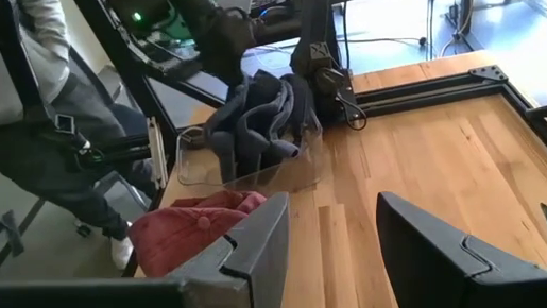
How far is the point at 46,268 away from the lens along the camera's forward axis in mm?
1892

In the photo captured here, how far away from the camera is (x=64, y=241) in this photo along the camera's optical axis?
2004 millimetres

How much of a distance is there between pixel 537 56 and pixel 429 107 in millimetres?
2066

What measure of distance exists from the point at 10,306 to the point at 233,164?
0.570 meters

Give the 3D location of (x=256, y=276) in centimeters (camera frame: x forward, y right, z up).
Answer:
(6.3, -0.3, -2.2)

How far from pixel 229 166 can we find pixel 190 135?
0.771 ft

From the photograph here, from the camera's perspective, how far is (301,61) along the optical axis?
0.658 meters

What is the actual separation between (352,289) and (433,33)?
9.073 ft

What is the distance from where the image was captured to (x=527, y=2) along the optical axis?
8.697 ft

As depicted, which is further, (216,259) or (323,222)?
(323,222)

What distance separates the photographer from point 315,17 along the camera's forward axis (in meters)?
0.615

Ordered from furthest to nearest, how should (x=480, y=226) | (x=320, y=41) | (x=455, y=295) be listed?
1. (x=320, y=41)
2. (x=480, y=226)
3. (x=455, y=295)

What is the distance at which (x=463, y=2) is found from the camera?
2464 millimetres

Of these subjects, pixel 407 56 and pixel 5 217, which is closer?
pixel 5 217

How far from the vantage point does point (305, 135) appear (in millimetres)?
676

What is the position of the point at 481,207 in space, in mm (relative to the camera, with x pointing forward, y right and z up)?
(506, 323, -83)

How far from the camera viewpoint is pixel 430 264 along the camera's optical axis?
0.069 m

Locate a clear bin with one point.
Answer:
(246, 171)
